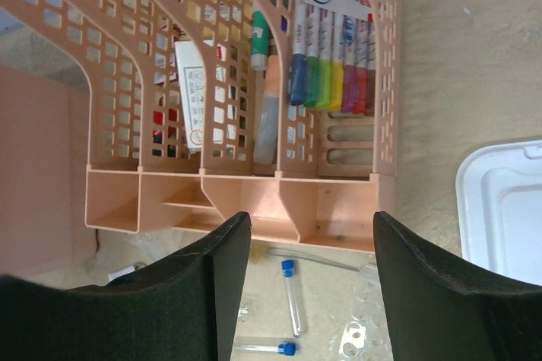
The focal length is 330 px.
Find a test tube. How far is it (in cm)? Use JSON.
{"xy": [291, 280], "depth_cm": 36.6}
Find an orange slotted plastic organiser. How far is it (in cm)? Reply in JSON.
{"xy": [312, 199], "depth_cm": 33.6}
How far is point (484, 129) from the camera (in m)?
0.295
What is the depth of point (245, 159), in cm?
36.4
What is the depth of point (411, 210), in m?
0.318
